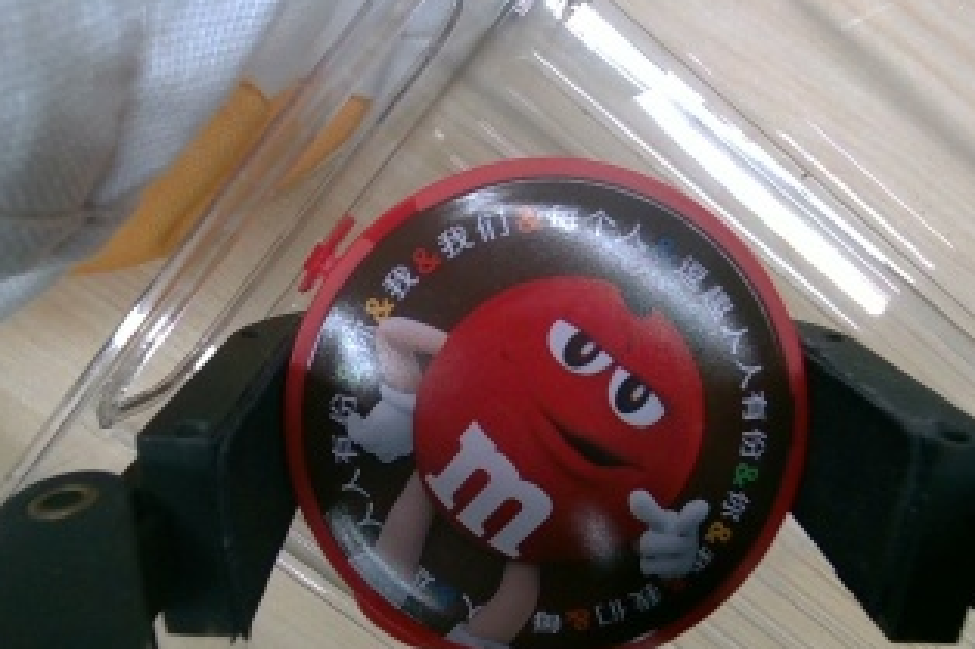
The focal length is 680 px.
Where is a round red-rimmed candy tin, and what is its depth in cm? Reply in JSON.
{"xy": [548, 395], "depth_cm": 7.2}
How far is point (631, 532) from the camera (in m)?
0.074
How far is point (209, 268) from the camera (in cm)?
15.8
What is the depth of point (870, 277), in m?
0.165
